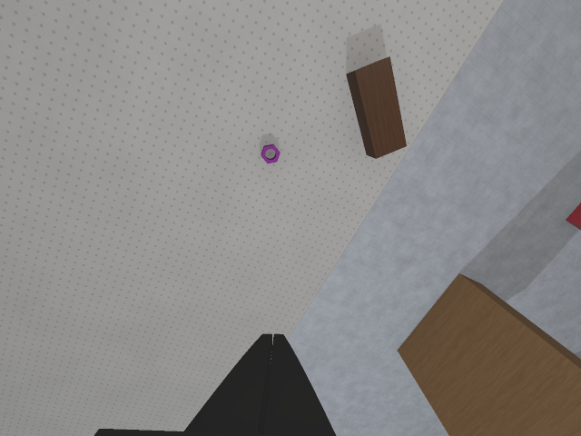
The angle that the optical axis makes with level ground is 66 deg.
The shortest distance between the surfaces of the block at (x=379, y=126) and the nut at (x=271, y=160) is 98 millimetres.
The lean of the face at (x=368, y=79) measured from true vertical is 90 deg.
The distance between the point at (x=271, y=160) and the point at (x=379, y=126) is 124 millimetres.
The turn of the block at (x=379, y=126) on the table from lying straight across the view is 69 deg.
